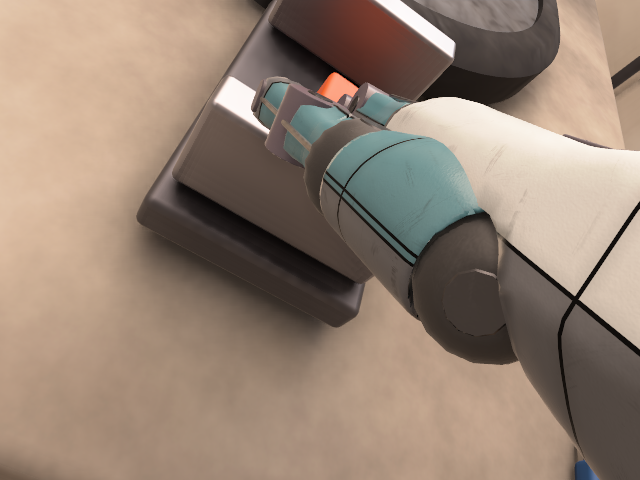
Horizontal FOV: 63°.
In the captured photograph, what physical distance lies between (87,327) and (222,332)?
0.068 m

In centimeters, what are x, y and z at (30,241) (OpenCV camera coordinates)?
(-14.1, 0.1, 25.3)

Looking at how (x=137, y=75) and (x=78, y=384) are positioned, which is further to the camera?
(x=137, y=75)

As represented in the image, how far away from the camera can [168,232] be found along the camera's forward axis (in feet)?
0.879

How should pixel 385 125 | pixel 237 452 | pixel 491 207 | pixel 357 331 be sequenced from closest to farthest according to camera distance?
1. pixel 491 207
2. pixel 385 125
3. pixel 237 452
4. pixel 357 331

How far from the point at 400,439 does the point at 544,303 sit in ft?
0.830

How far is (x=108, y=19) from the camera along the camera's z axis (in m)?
0.345

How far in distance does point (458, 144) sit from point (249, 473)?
20.5 centimetres

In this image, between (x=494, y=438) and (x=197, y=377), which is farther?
(x=494, y=438)

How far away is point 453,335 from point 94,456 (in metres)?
0.192

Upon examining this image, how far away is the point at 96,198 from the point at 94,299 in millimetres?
58

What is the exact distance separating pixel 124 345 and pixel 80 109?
0.470 feet

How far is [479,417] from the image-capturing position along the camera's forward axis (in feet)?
1.137

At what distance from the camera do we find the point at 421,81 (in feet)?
1.203

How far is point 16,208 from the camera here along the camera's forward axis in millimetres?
257

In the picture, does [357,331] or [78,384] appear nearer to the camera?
[78,384]

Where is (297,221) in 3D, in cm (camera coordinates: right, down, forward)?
(-1.1, -0.9, 26.2)

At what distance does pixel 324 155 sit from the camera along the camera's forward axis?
5.42 inches

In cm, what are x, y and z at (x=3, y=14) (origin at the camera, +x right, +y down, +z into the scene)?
(-18.6, -13.2, 30.5)

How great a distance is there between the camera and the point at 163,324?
0.267m

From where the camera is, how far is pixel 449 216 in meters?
0.100

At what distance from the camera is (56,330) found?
0.240 meters

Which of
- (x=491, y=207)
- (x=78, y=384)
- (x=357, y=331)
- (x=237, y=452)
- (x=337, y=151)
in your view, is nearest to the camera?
(x=491, y=207)
